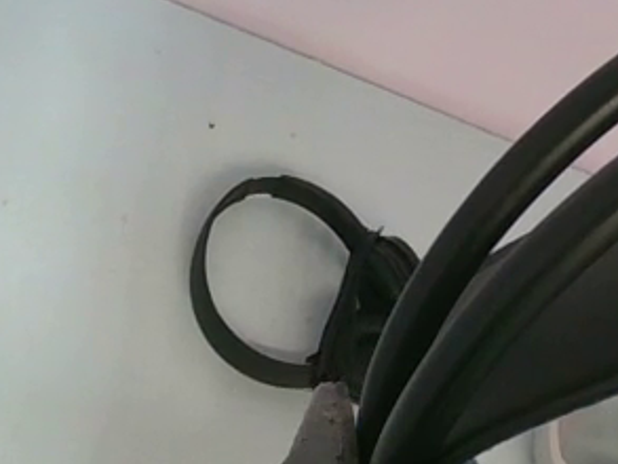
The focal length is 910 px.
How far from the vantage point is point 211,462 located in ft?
1.860

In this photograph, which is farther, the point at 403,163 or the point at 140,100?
the point at 403,163

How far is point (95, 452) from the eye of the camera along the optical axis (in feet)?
1.770

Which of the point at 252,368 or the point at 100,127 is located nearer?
the point at 252,368

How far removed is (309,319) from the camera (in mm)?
655

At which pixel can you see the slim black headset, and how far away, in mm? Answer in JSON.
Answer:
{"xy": [239, 275], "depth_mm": 646}

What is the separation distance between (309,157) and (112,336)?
230mm

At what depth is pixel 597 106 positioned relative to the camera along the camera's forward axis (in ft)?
0.315

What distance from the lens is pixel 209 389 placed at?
592 mm

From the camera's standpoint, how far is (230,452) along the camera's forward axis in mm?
576

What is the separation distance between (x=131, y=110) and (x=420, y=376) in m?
0.603

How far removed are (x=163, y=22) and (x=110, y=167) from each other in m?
0.148

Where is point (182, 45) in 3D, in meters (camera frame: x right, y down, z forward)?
(-0.095, -0.142, 0.726)

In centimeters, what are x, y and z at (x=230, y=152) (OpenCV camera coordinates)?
(-5.6, -5.8, 69.5)

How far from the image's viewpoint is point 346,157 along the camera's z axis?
75.0 cm

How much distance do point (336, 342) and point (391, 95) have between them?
0.284 metres

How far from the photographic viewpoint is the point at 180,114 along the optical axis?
27.26 inches
